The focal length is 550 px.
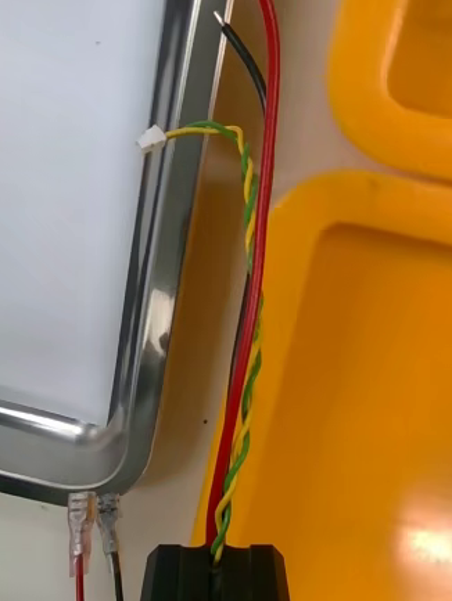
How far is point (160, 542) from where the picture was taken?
10.84 inches

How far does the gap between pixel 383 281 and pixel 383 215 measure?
78 mm

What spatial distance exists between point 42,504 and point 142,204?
165 millimetres

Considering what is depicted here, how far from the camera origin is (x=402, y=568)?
0.261 meters

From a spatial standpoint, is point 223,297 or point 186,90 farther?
point 223,297

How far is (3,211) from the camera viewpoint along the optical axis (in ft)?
0.744

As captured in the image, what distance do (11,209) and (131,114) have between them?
0.213 feet

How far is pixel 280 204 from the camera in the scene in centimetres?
15.0

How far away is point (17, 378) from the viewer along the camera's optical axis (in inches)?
9.93

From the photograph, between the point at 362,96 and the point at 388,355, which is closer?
the point at 362,96

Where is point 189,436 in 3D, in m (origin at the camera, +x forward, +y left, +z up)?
(0.255, 0.017, -0.063)

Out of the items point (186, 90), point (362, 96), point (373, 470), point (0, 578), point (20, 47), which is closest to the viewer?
point (362, 96)

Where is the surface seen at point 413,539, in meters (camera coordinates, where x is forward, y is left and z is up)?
(0.256, -0.088, -0.112)

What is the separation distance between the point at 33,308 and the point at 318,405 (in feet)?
0.432

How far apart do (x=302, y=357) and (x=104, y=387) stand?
90 millimetres

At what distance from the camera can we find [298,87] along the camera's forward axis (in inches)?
7.98

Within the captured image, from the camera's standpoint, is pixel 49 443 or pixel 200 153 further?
pixel 49 443

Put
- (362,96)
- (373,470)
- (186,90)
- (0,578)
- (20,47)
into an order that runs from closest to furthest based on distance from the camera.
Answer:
1. (362,96)
2. (186,90)
3. (20,47)
4. (373,470)
5. (0,578)

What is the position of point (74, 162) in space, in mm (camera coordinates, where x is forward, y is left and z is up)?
(218, 61, 55)

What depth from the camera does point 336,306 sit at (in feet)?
0.741

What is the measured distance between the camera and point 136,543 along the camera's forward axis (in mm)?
278

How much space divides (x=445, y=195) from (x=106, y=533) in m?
0.230

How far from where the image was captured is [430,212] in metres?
0.146
